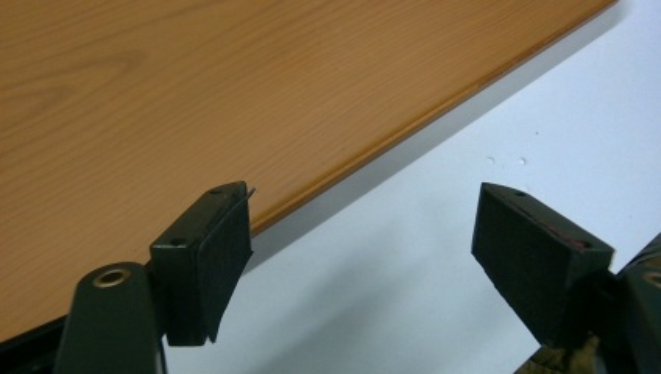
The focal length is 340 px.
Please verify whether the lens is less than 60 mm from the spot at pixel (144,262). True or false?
false
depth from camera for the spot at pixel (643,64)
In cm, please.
18.3 cm
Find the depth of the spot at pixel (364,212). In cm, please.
14.7 cm
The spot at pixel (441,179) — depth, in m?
0.154 m
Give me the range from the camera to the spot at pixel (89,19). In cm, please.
18.9 cm
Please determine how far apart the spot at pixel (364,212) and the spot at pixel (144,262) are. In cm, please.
9.3 cm
